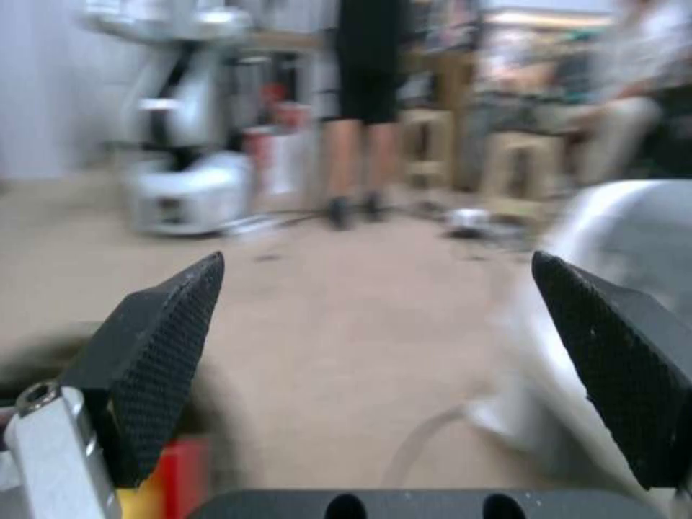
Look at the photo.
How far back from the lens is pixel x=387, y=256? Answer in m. 1.60 meters
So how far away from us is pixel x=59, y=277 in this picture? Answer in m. 1.28 meters
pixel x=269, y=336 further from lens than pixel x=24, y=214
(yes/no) no
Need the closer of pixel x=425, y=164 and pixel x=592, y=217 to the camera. pixel x=592, y=217
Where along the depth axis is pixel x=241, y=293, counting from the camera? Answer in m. 1.29 meters
